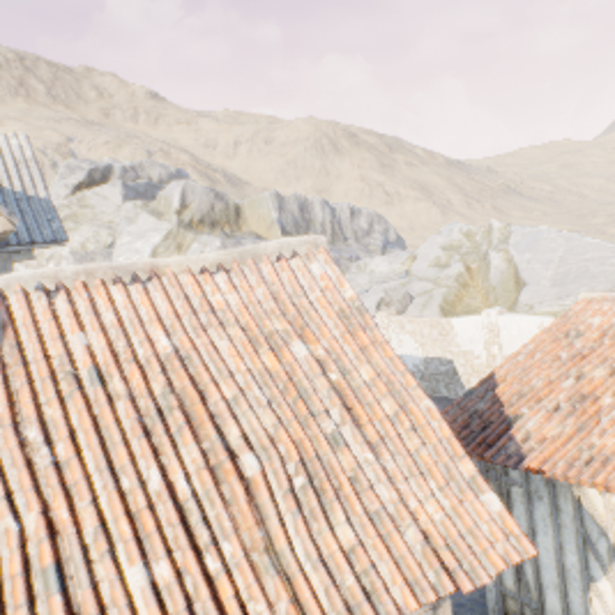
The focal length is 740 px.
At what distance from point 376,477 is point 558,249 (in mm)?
25454

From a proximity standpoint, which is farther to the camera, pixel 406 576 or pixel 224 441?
pixel 224 441

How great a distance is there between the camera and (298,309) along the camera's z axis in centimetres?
794

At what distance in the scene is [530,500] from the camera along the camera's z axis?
9786 mm

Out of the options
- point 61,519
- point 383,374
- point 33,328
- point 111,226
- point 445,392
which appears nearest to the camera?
point 61,519

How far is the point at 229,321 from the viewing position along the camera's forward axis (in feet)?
24.7

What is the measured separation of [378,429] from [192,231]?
4557 cm

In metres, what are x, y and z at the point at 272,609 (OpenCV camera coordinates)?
(-0.26, 2.29, 5.45)

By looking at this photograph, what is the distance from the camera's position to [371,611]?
5.57 meters

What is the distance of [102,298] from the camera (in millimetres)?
7374

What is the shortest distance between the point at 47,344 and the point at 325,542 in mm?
3124

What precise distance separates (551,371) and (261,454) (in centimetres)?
543

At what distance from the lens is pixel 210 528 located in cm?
585

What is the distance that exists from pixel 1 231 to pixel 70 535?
7.37m

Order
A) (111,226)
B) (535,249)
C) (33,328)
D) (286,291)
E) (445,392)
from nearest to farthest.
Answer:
1. (33,328)
2. (286,291)
3. (445,392)
4. (535,249)
5. (111,226)

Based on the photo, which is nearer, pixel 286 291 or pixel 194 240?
pixel 286 291

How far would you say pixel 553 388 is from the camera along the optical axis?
983cm

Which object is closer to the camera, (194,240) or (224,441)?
(224,441)

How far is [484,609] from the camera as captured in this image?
1127 cm

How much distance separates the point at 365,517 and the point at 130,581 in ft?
6.46

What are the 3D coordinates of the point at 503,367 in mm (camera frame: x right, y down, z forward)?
(3018, 952, 11191)

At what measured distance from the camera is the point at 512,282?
3061 cm

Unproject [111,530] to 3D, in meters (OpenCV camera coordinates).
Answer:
(-1.51, 1.75, 5.68)
